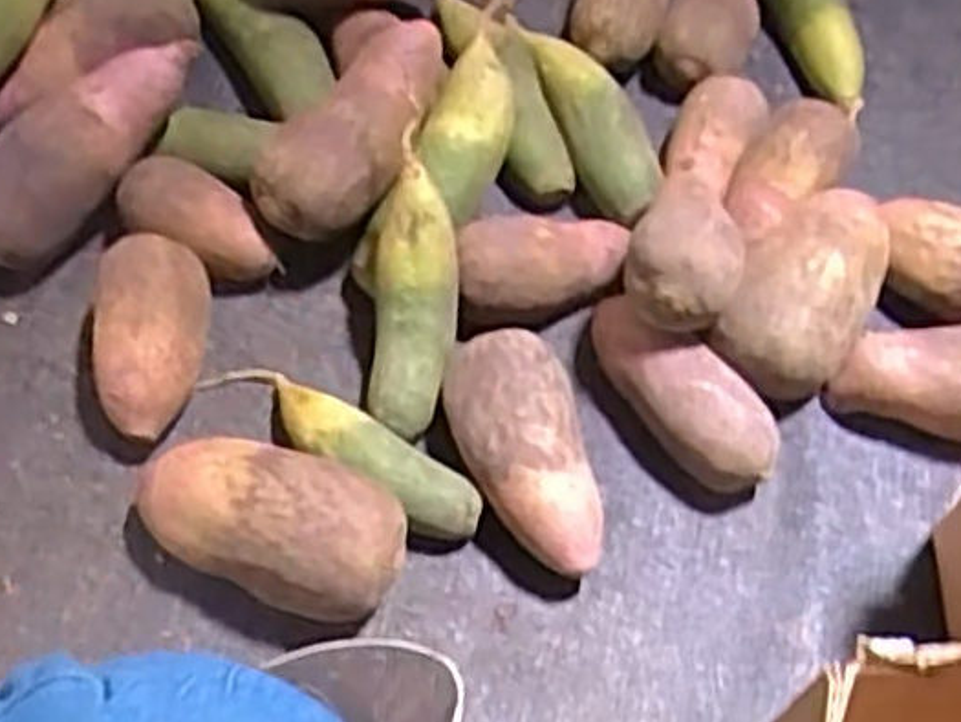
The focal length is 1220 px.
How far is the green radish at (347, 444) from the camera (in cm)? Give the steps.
Opposite edges: (233, 370), (476, 533)
Actual span ≈ 18.2 cm
Span in the image = √((476 − 233)² + (533 − 370)²) = 293 px
Depth = focal length × actual span / span in the image = 1220 × 18.2 / 293 = 75.8 cm
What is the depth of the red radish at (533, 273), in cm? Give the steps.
Opposite edges: (458, 262), (622, 266)
Actual span ≈ 11.0 cm
Span in the image = √((622 − 458)² + (266 − 262)²) = 164 px
Depth = focal length × actual span / span in the image = 1220 × 11.0 / 164 = 81.8 cm
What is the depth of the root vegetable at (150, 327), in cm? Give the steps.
Opposite edges: (160, 236), (134, 444)
Actual span ≈ 13.3 cm
Span in the image = √((160 − 134)² + (444 − 236)²) = 210 px
Depth = focal length × actual span / span in the image = 1220 × 13.3 / 210 = 77.3 cm
